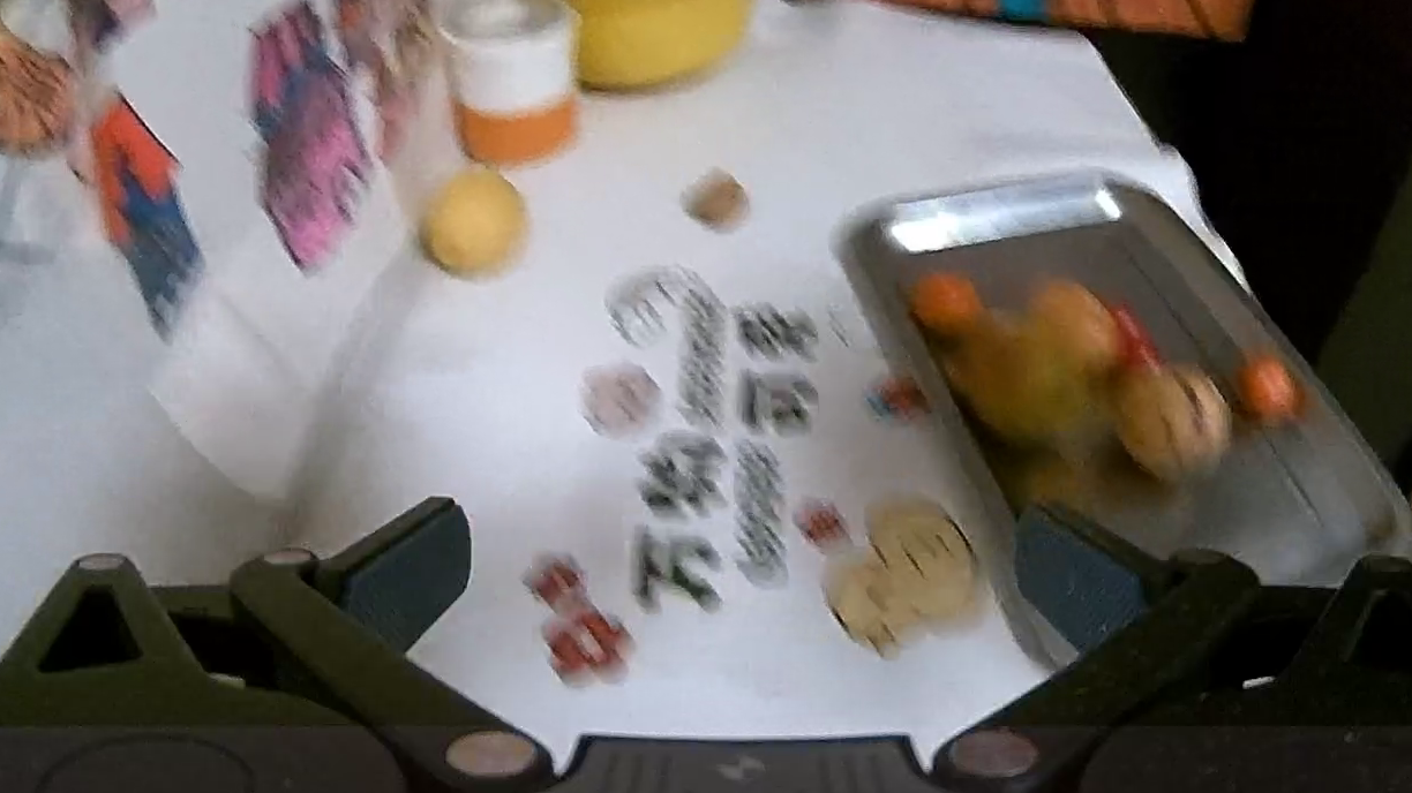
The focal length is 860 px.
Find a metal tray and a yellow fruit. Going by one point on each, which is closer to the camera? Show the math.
Metal tray: at (1296, 500), depth ~ 33.6 cm
Yellow fruit: at (475, 225), depth ~ 44.0 cm
Depths: 33.6 < 44.0
Closer: metal tray
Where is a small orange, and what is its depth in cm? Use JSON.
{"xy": [943, 303], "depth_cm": 42.1}
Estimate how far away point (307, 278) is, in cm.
33.9
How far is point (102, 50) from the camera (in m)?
0.20
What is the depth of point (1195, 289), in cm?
44.6
